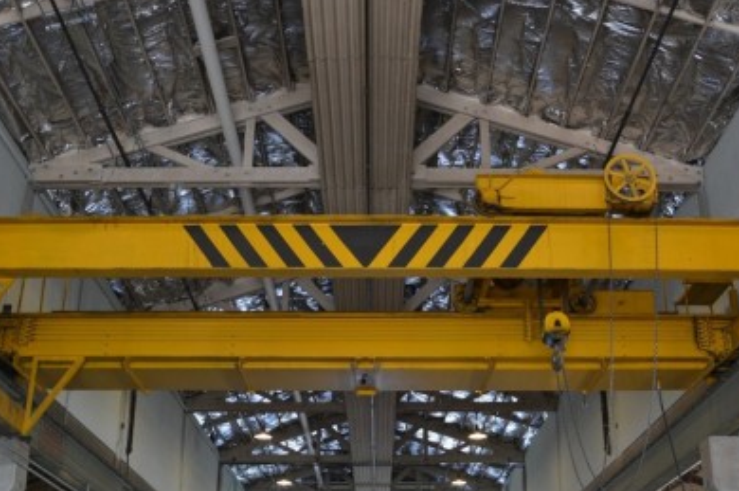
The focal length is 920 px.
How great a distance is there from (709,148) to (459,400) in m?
11.5

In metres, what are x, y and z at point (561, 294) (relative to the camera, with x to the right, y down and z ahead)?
(2.09, 0.53, 9.92)

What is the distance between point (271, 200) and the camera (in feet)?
50.2

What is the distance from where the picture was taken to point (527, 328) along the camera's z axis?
9.89 meters

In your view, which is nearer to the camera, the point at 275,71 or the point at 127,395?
the point at 275,71

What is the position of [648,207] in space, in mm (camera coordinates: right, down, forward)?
(2589, -350, 8489)

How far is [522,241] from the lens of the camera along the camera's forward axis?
27.4ft

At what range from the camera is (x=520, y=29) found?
11692 millimetres

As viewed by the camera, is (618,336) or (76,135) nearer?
(618,336)

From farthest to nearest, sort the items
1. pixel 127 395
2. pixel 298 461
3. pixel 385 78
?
pixel 298 461 > pixel 127 395 > pixel 385 78

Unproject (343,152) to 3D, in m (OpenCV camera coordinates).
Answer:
(-0.30, -1.12, 11.27)

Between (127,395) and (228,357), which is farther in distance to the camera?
(127,395)

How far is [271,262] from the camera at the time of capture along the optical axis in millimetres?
8343

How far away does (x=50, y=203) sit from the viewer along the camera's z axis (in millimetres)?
13632

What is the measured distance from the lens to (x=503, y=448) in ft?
86.5

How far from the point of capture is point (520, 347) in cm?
986

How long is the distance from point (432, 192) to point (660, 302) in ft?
12.4

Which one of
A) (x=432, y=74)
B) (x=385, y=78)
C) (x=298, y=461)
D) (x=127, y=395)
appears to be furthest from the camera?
(x=298, y=461)

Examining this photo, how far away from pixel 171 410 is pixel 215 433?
5.93m

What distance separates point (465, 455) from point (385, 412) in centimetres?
565

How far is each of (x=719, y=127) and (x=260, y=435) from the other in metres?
15.7

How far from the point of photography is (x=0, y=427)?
11383 millimetres

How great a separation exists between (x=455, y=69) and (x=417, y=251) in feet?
16.2
